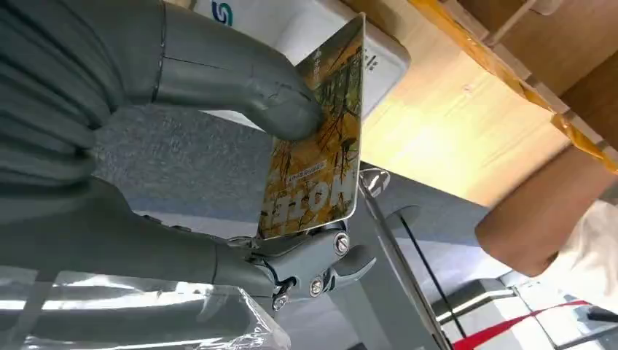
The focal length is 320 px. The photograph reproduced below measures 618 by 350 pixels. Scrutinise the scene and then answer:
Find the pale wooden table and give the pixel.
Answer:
(438,139)

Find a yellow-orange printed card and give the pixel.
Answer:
(317, 146)

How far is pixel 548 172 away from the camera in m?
0.45

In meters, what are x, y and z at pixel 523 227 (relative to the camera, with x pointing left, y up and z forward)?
(-0.325, -0.076, 0.475)

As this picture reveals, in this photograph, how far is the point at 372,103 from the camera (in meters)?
0.22

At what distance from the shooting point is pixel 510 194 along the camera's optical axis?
492 mm

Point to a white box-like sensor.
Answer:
[380,51]

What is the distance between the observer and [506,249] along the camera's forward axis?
1.626ft

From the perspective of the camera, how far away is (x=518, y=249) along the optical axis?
0.49 m

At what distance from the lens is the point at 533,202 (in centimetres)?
46.5

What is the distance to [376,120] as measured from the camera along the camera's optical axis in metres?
0.28

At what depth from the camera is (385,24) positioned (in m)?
0.21
